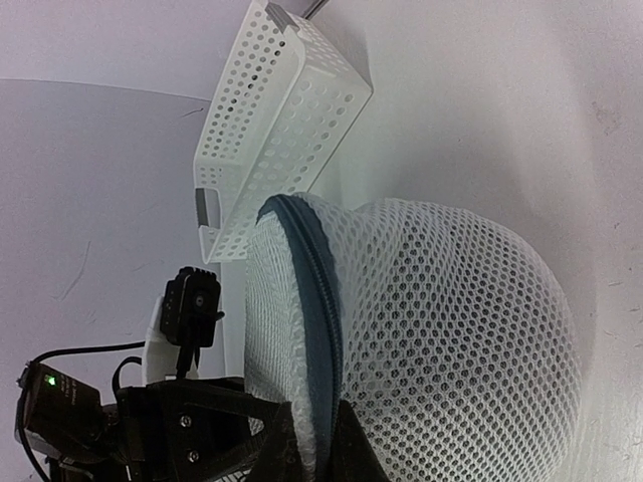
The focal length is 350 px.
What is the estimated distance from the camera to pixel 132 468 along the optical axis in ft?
0.502

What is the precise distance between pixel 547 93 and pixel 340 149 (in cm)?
20.8

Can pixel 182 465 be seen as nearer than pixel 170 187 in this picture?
Yes

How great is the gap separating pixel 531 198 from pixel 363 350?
0.145 m

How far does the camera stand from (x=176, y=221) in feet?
2.053

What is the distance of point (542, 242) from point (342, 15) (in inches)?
12.76

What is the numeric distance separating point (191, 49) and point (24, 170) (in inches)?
14.99

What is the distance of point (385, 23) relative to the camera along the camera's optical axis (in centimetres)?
27.8

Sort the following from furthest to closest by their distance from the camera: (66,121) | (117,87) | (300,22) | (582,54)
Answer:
(117,87) > (66,121) > (300,22) > (582,54)

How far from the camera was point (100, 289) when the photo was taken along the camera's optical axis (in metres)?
0.530

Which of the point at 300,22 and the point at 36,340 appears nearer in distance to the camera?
the point at 300,22

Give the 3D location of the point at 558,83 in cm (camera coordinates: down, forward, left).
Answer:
(-9.2, 15.3, -14.2)

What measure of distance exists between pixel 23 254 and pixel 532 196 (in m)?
0.700

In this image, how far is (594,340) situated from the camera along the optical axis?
0.136 m

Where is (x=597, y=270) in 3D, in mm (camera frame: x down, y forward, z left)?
(15, 138, -147)

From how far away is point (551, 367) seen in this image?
4.43 inches

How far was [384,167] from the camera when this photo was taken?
28.1 centimetres

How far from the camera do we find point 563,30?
0.143m

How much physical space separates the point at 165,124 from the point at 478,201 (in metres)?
0.635

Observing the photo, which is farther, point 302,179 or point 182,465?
point 302,179

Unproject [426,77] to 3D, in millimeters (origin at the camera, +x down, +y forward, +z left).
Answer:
(-128, 240, -87)

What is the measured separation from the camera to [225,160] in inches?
21.40

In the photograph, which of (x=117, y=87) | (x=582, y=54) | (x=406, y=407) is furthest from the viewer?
(x=117, y=87)
